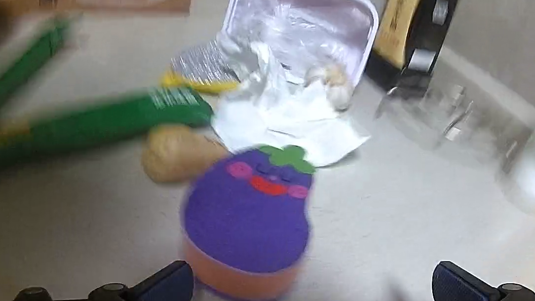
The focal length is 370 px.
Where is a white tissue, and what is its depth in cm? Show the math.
Position in the image: (270, 110)
Edge pixels: (235, 89), (340, 159)
Apparent size = √((340 − 235)² + (159 − 89)²) = 126 px
True size ≈ 10.8 cm
Distance from the camera = focal length × true size / apparent size = 370 × 10.8 / 126 = 31.7 cm
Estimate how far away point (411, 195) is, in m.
0.30
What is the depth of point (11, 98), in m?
0.27
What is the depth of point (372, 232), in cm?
25.6
